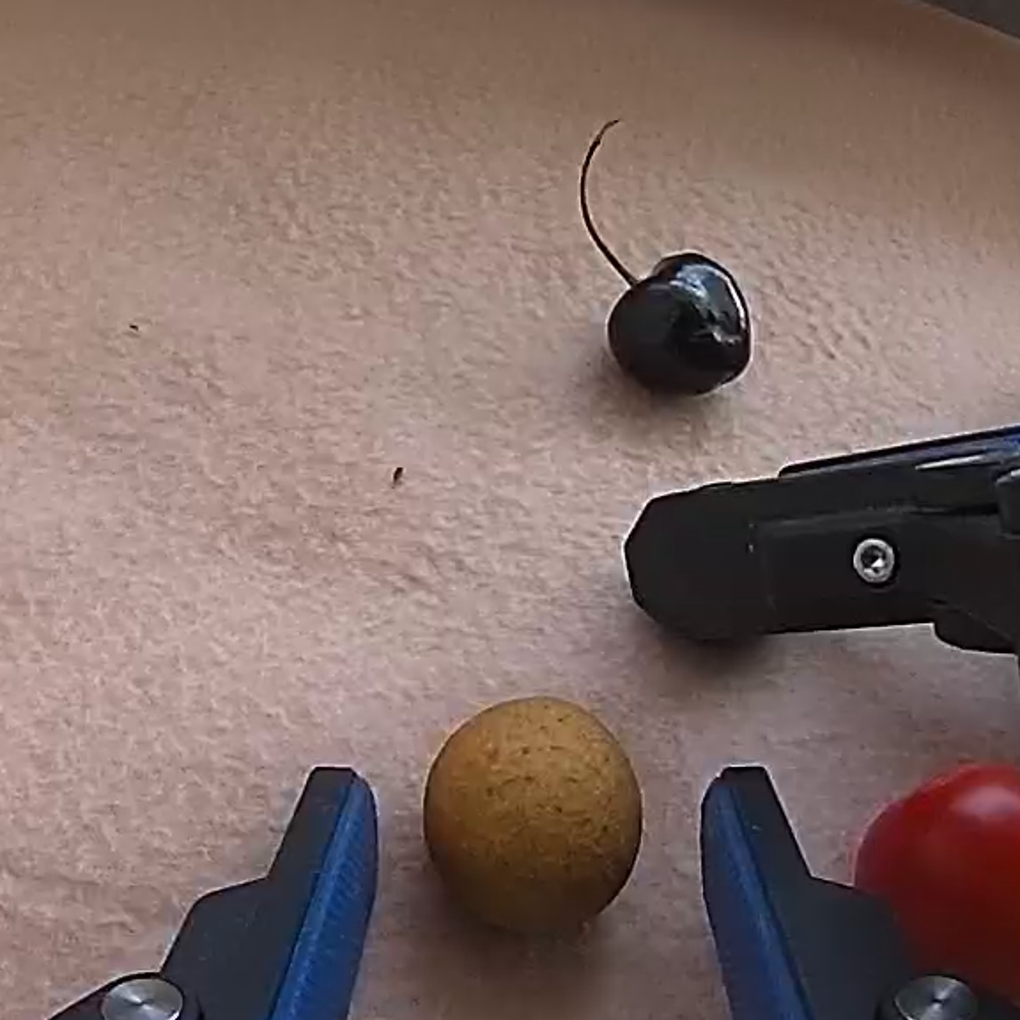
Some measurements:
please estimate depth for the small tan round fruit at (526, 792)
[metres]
0.115 metres.
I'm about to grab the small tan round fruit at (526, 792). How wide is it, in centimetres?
2.4 centimetres.
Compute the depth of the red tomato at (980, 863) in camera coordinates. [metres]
0.119 metres.
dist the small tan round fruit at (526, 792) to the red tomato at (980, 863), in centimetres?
5.6 centimetres.
